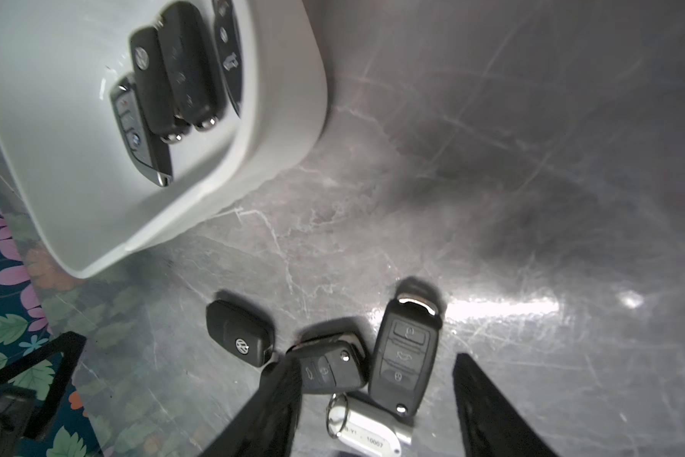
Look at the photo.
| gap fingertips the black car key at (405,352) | 5cm |
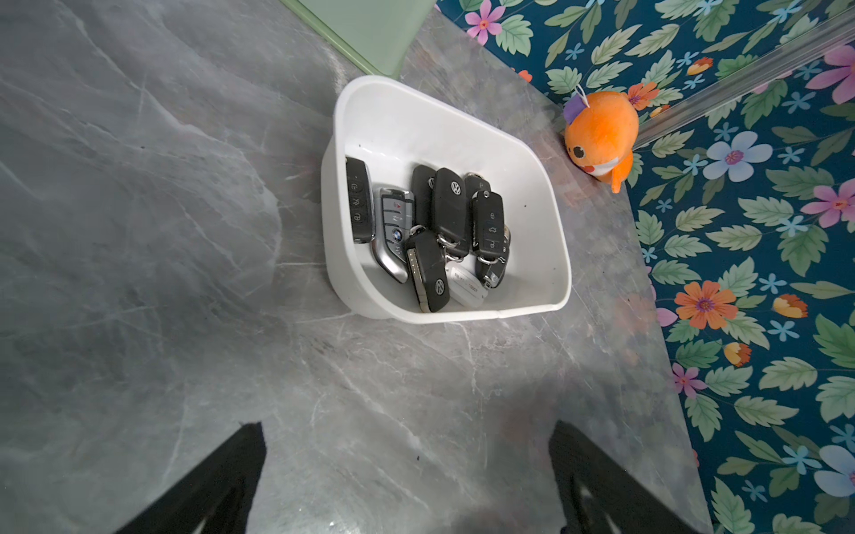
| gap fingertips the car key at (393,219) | 18cm |
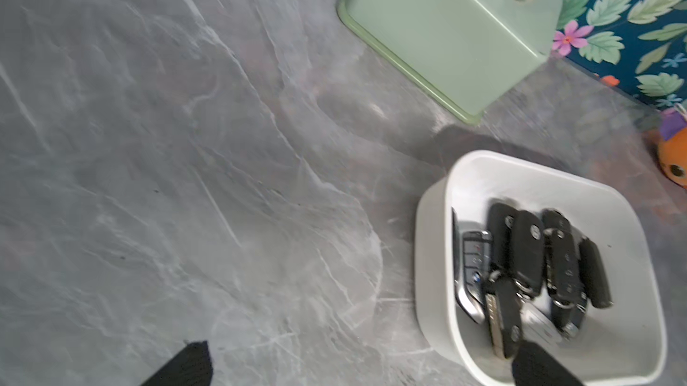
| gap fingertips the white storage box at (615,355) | 32cm |
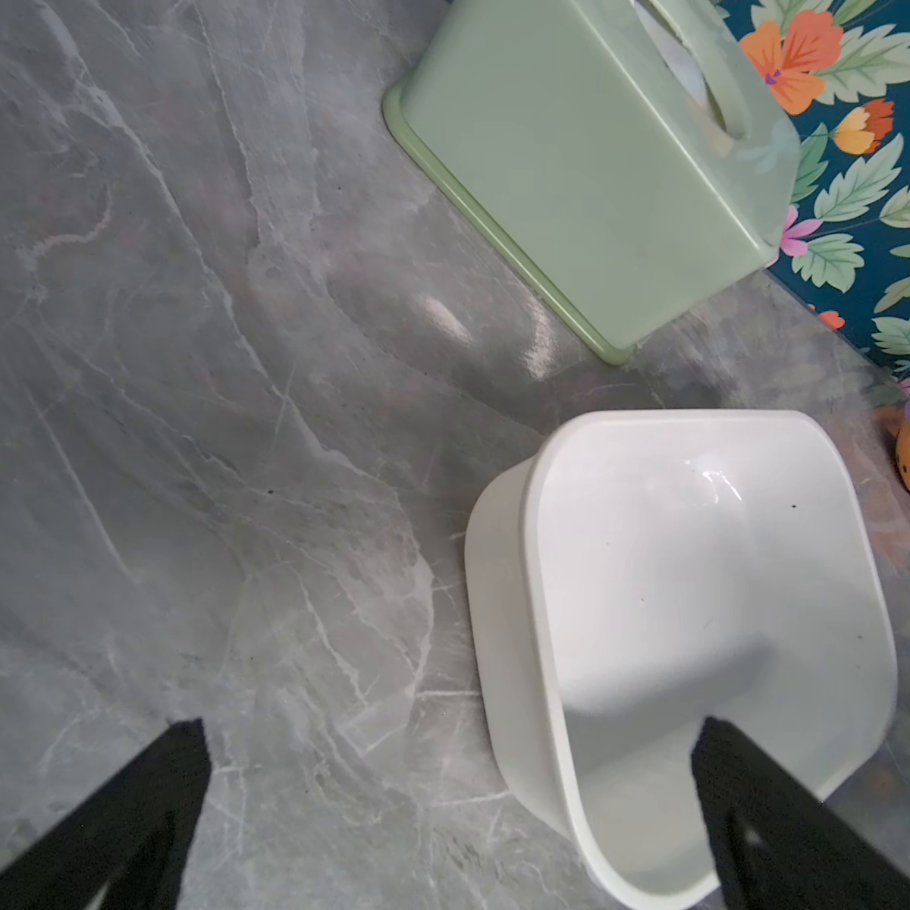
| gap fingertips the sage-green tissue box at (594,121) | 23cm |
